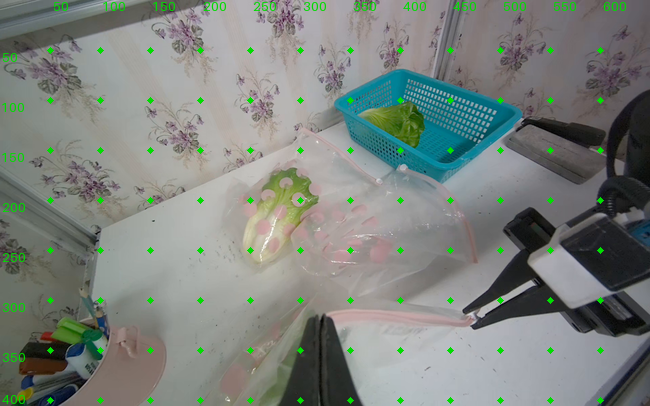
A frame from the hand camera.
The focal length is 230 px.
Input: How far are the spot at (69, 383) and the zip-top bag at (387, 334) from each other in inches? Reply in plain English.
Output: Straight-line distance, the spot at (69, 383) to the zip-top bag at (387, 334): 16.2 inches.
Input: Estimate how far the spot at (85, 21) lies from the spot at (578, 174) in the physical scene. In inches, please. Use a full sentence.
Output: The spot at (578, 174) and the spot at (85, 21) are 37.8 inches apart.
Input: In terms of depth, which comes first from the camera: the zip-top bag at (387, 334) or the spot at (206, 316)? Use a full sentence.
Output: Between the zip-top bag at (387, 334) and the spot at (206, 316), the lens is nearest to the zip-top bag at (387, 334).
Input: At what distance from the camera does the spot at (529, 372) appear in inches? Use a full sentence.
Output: Measured from the camera, the spot at (529, 372) is 12.0 inches away.
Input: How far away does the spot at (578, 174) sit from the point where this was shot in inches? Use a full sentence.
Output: The distance between the lens and the spot at (578, 174) is 18.4 inches.
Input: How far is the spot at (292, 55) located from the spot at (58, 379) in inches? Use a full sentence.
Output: As the crow flies, the spot at (292, 55) to the spot at (58, 379) is 26.6 inches.
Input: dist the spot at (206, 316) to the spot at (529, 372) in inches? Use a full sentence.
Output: From the spot at (206, 316) to the spot at (529, 372) it is 19.4 inches.
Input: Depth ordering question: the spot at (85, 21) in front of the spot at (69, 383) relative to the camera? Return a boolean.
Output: False
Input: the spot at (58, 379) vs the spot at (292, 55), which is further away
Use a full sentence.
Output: Comparing the spot at (58, 379) with the spot at (292, 55), the object at greater depth is the spot at (292, 55).
